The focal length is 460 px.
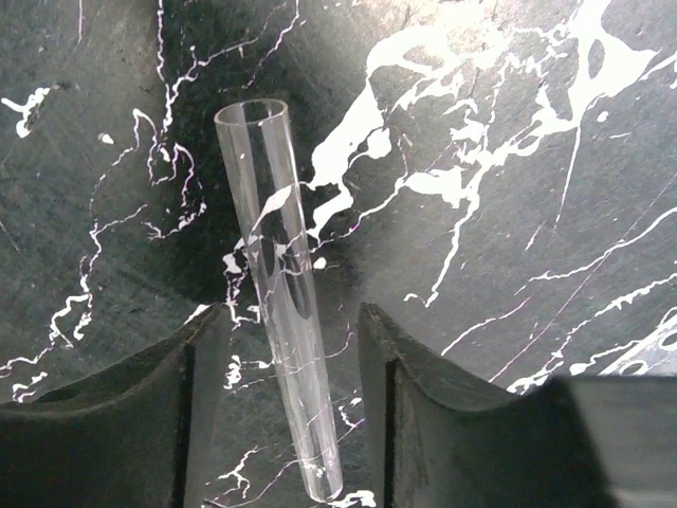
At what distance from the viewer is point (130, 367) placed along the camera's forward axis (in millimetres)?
89

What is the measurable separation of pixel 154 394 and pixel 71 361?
111 millimetres

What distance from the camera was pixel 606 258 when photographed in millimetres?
162

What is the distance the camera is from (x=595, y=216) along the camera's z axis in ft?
0.494

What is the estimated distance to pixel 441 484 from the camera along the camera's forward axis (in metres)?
0.061

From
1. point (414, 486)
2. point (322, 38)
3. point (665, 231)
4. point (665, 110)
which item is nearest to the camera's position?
point (414, 486)

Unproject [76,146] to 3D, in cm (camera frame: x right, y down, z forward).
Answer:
(-7.1, -2.9, 12.0)

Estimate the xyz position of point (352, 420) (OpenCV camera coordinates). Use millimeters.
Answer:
(6, 73, 200)

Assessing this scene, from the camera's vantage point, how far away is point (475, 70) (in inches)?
4.74

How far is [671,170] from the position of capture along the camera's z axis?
14.4 cm

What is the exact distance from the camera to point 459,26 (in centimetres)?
11.4

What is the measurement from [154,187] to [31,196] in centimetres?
3.5

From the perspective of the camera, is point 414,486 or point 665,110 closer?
point 414,486

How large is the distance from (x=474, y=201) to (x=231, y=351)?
10.0cm

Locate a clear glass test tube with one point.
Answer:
[274, 233]

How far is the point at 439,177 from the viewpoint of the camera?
0.137m

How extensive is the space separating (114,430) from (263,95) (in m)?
0.087

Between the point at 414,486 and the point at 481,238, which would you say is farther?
the point at 481,238
